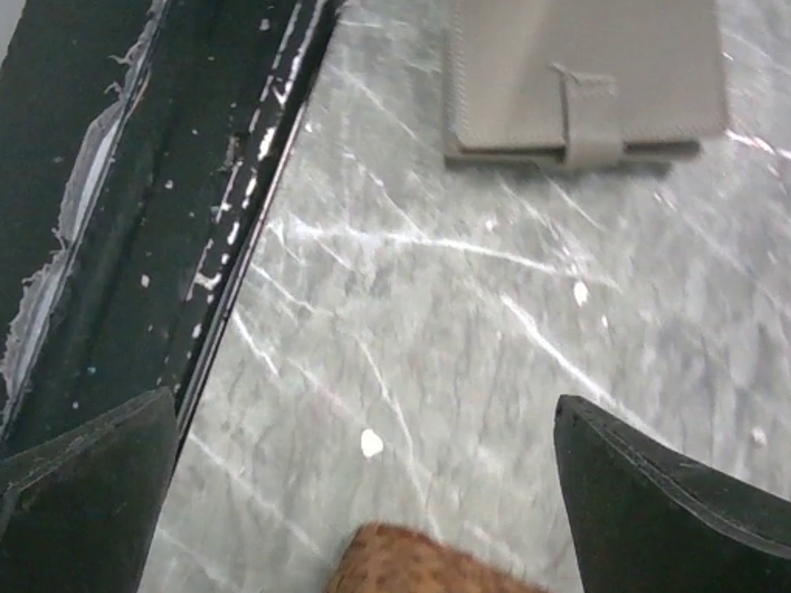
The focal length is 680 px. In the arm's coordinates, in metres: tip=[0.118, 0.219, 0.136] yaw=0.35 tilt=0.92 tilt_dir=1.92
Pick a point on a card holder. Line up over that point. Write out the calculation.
Card holder: at (580, 65)
Spot straight below the gripper: (373, 388)
Gap right in the image ≈ 0.081 m
Gap up in the image ≈ 0.125 m
Image right, in the arm's axes = (cos(yaw), sin(yaw)) = (cos(0.35), sin(0.35)) = (0.939, 0.343)
Image up, in the arm's axes = (-sin(yaw), cos(yaw)) = (-0.343, 0.939)
Move = gap right × image right + gap up × image up = 0.081 × (0.939, 0.343) + 0.125 × (-0.343, 0.939) = (0.033, 0.145) m
New position = tip + move = (0.118, 0.219) + (0.033, 0.145) = (0.151, 0.364) m
Distance to move = √(0.033² + 0.145²) = 0.149 m
Already lined up (within 0.02 m)? 0.149 ≥ 0.02, so no
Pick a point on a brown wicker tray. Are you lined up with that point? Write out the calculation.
Brown wicker tray: at (408, 578)
Spot straight below the gripper: (373, 388)
Gap right in the image ≈ 0.013 m
Gap up in the image ≈ -0.059 m
Image right, in the arm's axes = (cos(yaw), sin(yaw)) = (cos(0.35), sin(0.35)) = (0.939, 0.343)
Image up, in the arm's axes = (-sin(yaw), cos(yaw)) = (-0.343, 0.939)
Move = gap right × image right + gap up × image up = 0.013 × (0.939, 0.343) + (-0.059) × (-0.343, 0.939) = (0.032, -0.051) m
New position = tip + move = (0.118, 0.219) + (0.032, -0.051) = (0.150, 0.168) m
Distance to move = √(0.032² + (-0.051)²) = 0.060 m
Lined up (within 0.02 m)? 0.060 ≥ 0.02, so no
